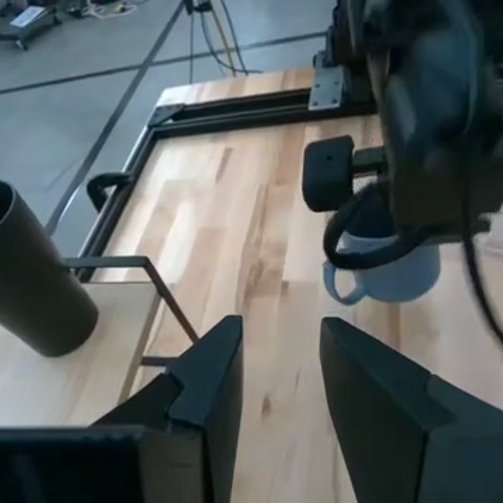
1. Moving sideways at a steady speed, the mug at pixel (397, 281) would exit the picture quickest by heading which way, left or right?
right
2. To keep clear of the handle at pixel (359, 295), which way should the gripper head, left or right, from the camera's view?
left
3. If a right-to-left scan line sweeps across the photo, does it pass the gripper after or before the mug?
after
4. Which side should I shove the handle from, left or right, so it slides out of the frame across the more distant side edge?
right
